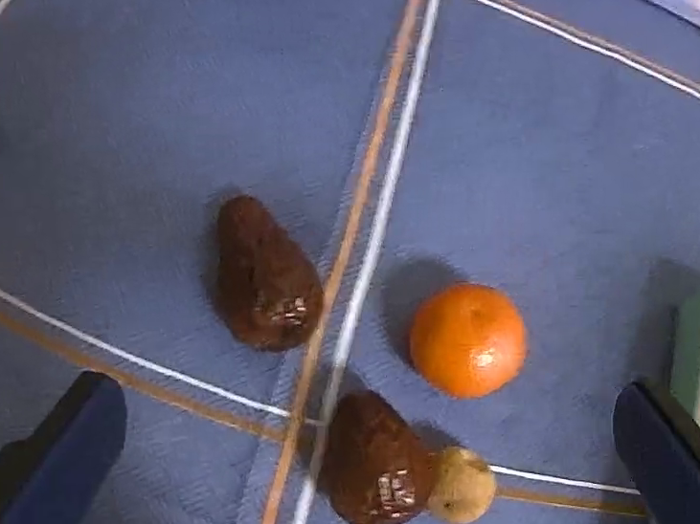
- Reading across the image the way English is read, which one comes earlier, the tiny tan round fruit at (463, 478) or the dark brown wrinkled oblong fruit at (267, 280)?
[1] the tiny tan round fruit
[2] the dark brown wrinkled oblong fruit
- [2]
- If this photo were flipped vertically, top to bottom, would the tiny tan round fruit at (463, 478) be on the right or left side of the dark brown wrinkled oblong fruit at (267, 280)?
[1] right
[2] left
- [1]
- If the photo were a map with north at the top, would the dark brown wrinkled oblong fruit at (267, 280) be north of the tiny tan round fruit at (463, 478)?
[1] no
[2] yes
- [2]
